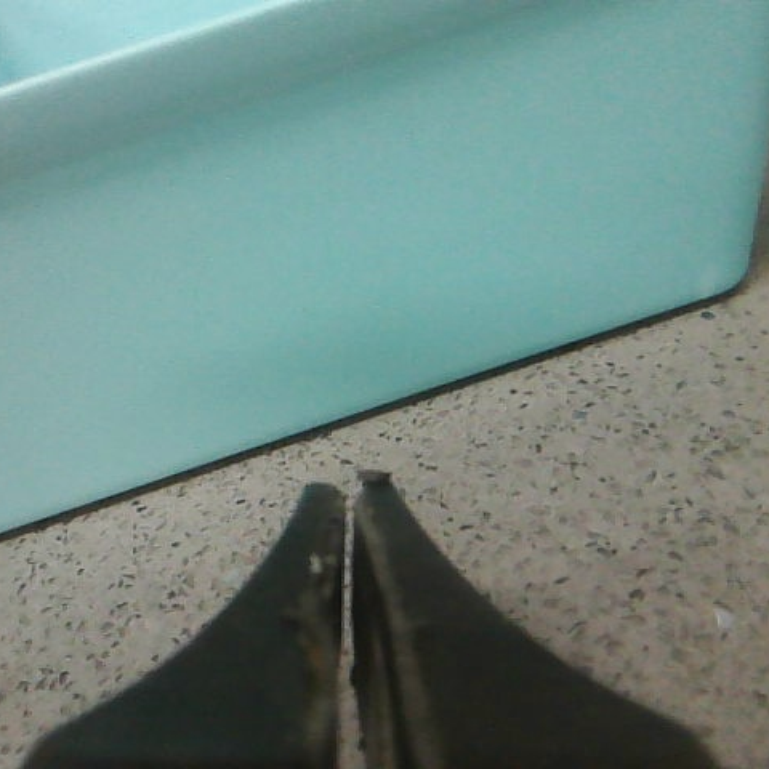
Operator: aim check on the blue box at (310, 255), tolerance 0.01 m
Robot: nope
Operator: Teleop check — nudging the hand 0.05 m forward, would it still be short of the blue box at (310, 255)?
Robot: yep
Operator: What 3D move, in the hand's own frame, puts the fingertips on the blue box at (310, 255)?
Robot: left by 0.006 m, up by 0.032 m and forward by 0.069 m
